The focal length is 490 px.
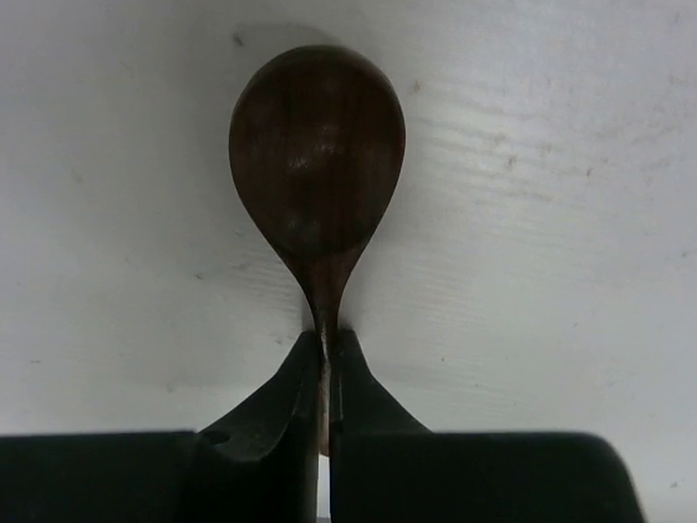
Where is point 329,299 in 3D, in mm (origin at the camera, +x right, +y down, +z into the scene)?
(-5, 9, 120)

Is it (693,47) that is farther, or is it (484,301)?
(484,301)

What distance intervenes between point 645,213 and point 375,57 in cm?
7.7

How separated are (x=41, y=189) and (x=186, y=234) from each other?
0.033 m

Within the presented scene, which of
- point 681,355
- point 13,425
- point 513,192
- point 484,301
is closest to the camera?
point 513,192

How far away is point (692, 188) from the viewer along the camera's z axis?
11.4 centimetres

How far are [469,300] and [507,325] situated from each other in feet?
0.059

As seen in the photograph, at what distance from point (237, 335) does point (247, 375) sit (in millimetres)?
23

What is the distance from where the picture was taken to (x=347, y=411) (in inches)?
3.31

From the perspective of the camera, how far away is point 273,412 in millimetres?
84

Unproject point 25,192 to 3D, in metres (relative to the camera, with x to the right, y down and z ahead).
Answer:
(-0.075, -0.016, 0.114)

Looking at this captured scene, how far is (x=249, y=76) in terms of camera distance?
0.095 m

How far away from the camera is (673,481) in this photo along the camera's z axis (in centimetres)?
23.9

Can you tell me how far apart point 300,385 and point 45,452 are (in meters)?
0.068

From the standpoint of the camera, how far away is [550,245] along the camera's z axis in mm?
127

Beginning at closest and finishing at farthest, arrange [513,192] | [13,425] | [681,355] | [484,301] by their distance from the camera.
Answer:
[513,192] < [484,301] < [681,355] < [13,425]

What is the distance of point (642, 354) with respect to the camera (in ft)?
0.530

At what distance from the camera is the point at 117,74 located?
94 mm

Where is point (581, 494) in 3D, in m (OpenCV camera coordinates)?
(0.015, 0.015, 0.030)

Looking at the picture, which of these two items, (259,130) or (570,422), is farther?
(570,422)

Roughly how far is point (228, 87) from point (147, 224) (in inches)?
1.71

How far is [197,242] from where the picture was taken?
125 mm

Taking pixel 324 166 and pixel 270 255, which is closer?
pixel 324 166
